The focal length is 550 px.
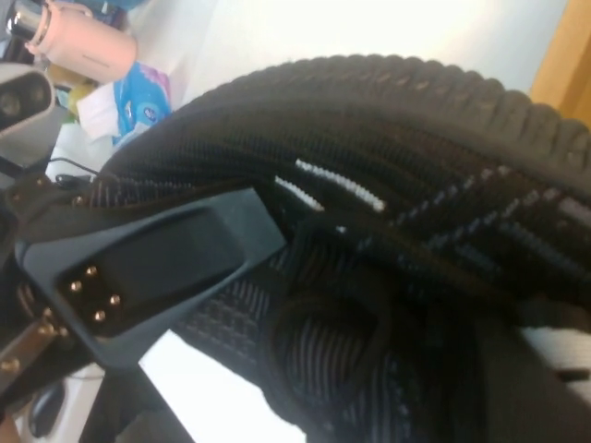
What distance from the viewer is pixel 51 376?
0.519 ft

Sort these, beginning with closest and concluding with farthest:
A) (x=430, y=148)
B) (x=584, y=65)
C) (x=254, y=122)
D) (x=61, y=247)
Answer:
(x=430, y=148)
(x=254, y=122)
(x=61, y=247)
(x=584, y=65)

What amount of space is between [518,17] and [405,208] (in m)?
0.373

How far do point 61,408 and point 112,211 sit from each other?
0.656 metres

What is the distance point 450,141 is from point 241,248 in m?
0.073

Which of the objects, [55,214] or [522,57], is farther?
[522,57]

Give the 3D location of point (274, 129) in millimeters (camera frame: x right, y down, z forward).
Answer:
(-3, -21, 121)

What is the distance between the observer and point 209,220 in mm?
150

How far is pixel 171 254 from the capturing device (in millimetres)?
156

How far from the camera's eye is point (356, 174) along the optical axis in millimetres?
113

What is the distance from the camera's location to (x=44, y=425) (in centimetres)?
71.2

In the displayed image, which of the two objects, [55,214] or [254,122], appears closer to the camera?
[254,122]

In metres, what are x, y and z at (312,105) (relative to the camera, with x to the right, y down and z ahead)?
(0.005, -0.024, 0.111)

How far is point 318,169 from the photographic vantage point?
120 mm

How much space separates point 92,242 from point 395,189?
0.089m

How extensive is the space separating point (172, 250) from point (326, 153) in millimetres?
61

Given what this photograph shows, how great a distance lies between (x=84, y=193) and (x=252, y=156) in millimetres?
64

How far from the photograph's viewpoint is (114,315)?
0.164 m

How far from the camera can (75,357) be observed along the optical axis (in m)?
0.164

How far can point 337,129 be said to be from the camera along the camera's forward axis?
11.0 centimetres

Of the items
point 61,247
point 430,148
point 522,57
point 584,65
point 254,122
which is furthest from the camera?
point 522,57

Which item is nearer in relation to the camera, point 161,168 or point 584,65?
point 161,168

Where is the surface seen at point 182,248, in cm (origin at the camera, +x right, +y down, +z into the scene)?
(-2.9, 0.6, 15.5)
